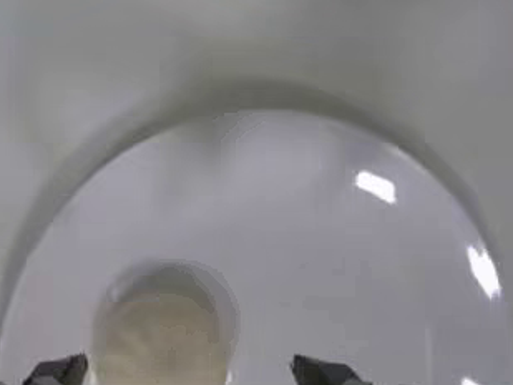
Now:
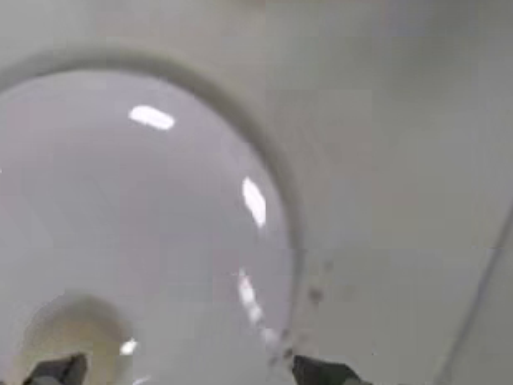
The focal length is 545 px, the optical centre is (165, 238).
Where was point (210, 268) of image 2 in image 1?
[391, 323]
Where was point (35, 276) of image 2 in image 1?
out of view
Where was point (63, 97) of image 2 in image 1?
[155, 167]
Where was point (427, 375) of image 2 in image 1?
out of view
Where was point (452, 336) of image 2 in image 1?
out of view
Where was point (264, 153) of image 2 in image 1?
[416, 157]
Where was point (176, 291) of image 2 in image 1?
[358, 364]
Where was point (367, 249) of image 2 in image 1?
out of view
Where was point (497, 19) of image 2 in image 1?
out of view
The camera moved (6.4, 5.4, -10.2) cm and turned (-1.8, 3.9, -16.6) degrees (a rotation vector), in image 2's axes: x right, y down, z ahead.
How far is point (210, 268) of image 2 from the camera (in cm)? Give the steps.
Same point in image 1: (391, 323)
Lens distortion: small
With the camera's turn undone = (391, 323) rotated by (1.8, -3.9, 16.6) degrees = (318, 358)
Disparity in x = 318 - 210 = 108 px
Pixels from centre = 318 - 165 = 153 px
Depth = (focal length · move right - pixels from centre · move ahead) / disparity = (545 · 6.4 - 153 · (-10.2)) / 108 = (3488 - (-1560.6)) / 108 = 5048.6 / 108 = 46.7 cm
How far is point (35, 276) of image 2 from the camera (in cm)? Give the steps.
Same point in image 1: out of view, so can't triangulate
Depth by eye ≈ 44.1 cm
